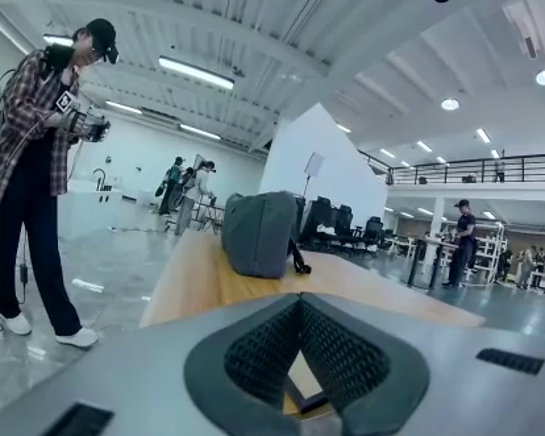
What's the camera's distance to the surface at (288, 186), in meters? 3.746 meters
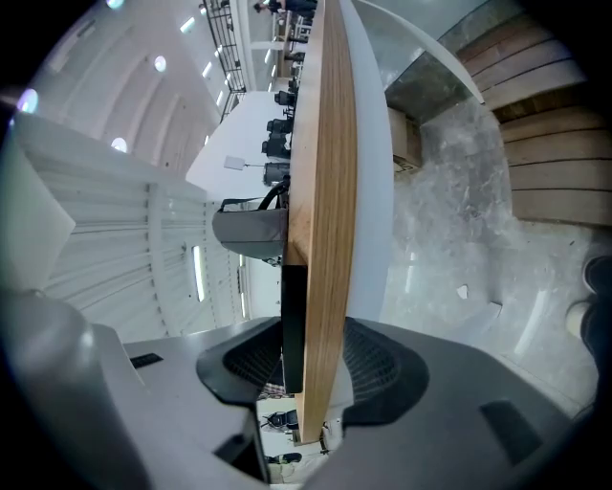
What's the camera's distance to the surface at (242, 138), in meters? 3.022 meters
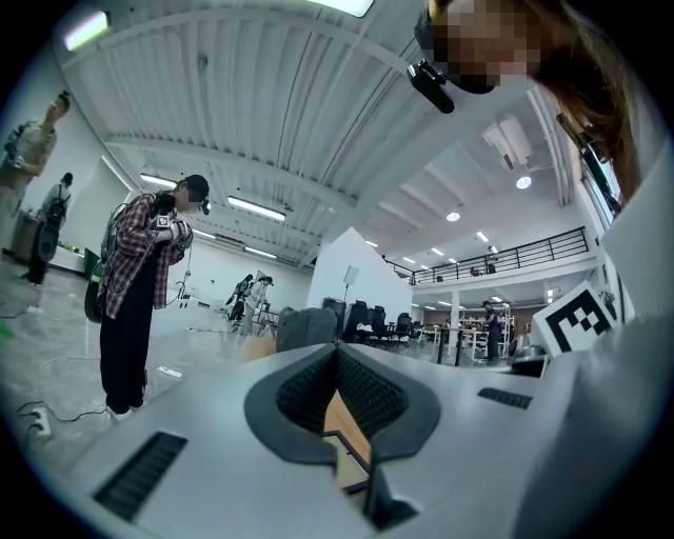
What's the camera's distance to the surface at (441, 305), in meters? 5.267 meters
